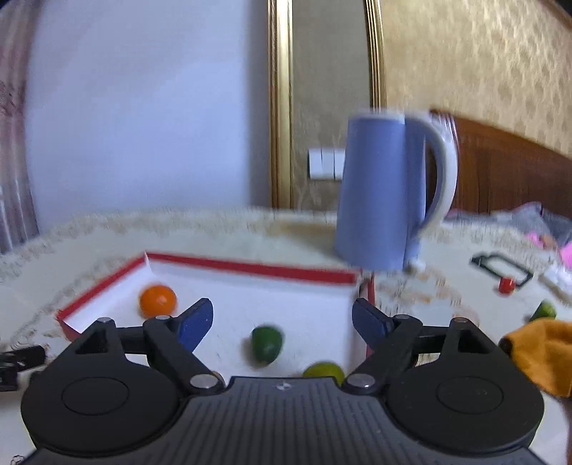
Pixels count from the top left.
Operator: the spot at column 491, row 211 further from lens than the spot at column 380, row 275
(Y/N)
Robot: Y
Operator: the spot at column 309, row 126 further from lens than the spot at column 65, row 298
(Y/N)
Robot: Y
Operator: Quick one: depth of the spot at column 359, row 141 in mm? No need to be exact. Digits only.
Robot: 354
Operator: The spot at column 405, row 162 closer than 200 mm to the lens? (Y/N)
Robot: N
